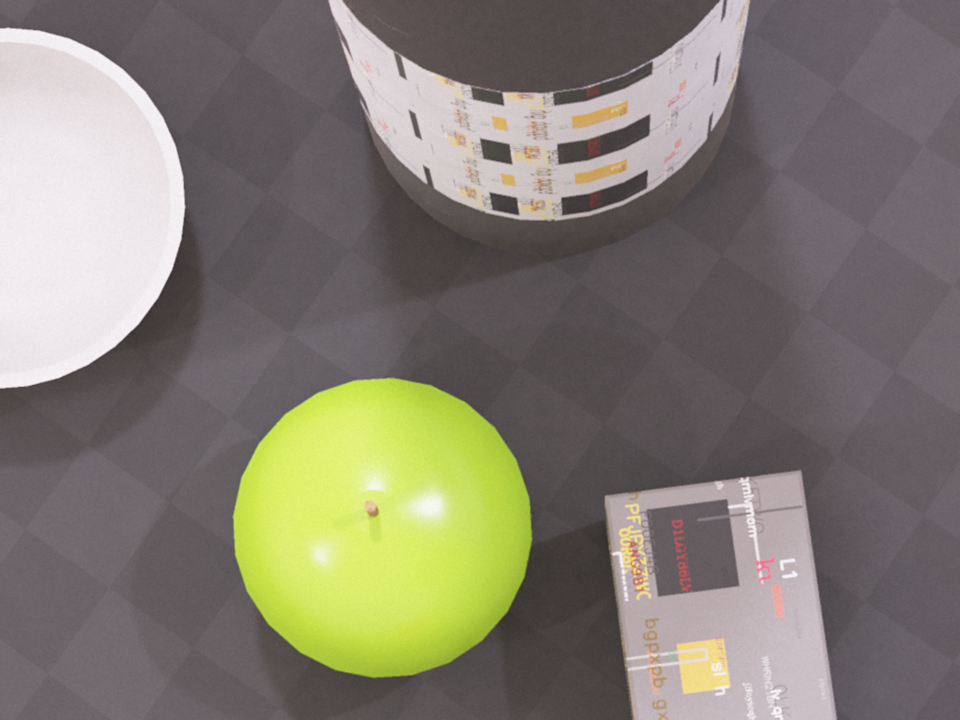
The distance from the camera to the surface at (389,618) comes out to 70.0 cm.
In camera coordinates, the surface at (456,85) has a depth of 61.6 cm.
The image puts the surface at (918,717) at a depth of 74.5 cm.
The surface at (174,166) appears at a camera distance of 74.3 cm.
